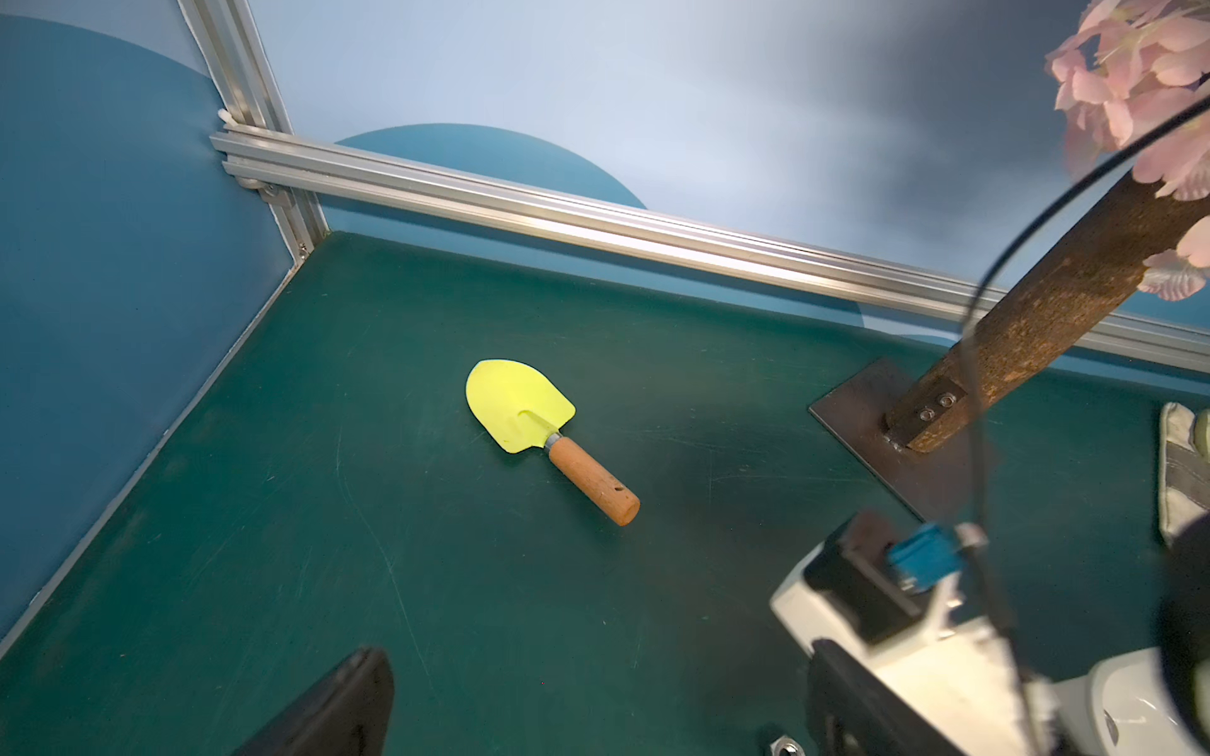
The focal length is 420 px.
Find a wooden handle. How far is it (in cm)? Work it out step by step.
Position in the image: (581, 468)
Edges: (553, 443), (634, 517)
Apparent size = √((634 - 553)² + (517 - 443)²) = 110 px
Real size ≈ 8.1 cm
Depth = focal length × real size / apparent size = 420 × 8.1 / 110 = 30.9 cm
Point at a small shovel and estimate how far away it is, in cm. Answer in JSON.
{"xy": [523, 411], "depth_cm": 35.1}
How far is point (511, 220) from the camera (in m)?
0.394
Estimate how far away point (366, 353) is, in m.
0.371
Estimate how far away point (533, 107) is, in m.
0.380
